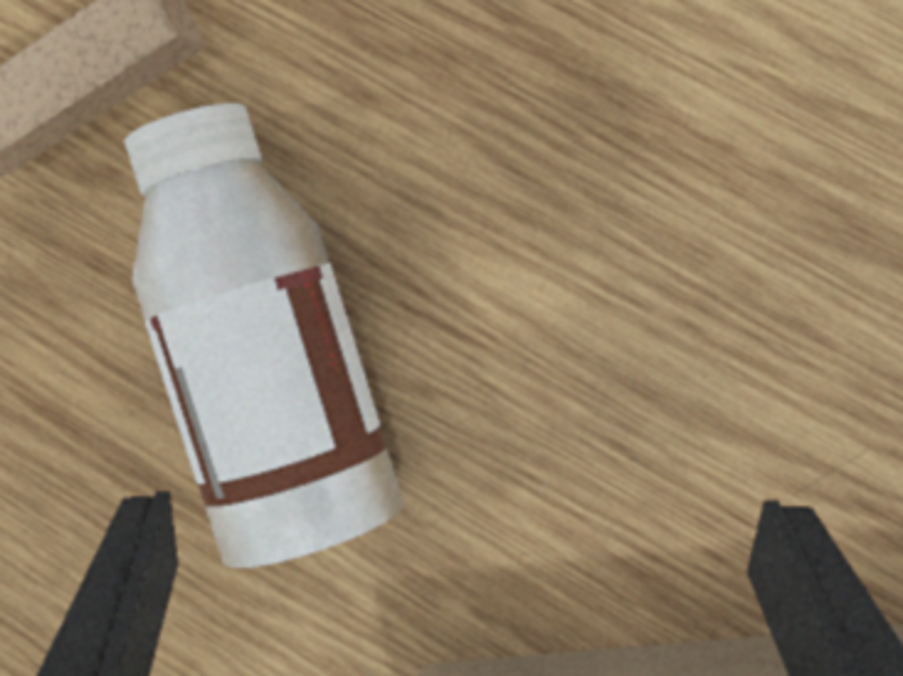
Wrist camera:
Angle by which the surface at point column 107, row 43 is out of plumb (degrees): 90
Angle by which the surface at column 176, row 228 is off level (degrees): 27
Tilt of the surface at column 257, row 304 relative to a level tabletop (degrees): 31
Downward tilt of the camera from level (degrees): 77
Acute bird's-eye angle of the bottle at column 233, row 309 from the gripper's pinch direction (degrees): 72
